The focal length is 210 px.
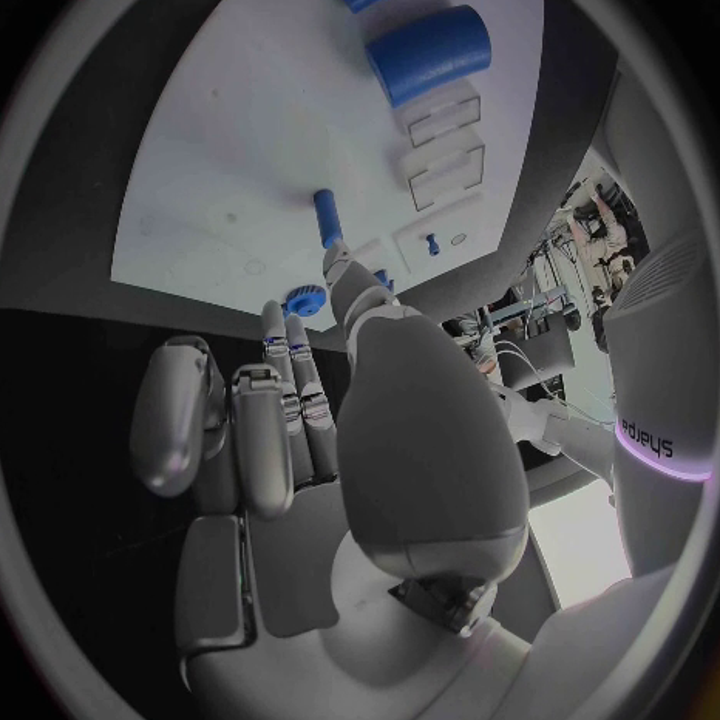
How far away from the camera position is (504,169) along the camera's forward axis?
15.5 centimetres

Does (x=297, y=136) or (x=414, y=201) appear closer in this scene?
(x=297, y=136)

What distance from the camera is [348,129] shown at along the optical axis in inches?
4.29

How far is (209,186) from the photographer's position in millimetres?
108

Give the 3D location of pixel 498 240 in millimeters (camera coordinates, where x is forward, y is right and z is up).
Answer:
(287, 234, 160)

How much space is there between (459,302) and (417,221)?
1.324ft

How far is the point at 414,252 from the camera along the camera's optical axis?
264 millimetres

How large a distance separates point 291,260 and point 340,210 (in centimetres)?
7.8

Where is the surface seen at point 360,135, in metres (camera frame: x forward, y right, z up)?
(0.115, 0.002, 0.127)

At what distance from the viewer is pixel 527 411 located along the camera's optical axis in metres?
0.37

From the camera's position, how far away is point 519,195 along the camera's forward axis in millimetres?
195

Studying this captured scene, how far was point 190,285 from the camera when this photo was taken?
190mm

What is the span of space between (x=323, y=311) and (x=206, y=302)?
199mm

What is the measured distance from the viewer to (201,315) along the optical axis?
26.0 centimetres

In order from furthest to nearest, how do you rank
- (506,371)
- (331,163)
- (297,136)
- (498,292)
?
(506,371) > (498,292) > (331,163) > (297,136)

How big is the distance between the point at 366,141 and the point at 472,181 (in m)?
0.10

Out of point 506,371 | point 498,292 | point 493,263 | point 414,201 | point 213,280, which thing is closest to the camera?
point 414,201

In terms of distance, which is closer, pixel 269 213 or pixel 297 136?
pixel 297 136

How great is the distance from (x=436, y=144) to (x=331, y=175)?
8.3 cm

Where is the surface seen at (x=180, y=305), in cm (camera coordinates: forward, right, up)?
(21.8, -24.6, 6.1)

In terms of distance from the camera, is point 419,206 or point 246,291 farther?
point 246,291

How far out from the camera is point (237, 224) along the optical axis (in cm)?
14.9

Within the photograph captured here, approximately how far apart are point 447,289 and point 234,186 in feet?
1.45
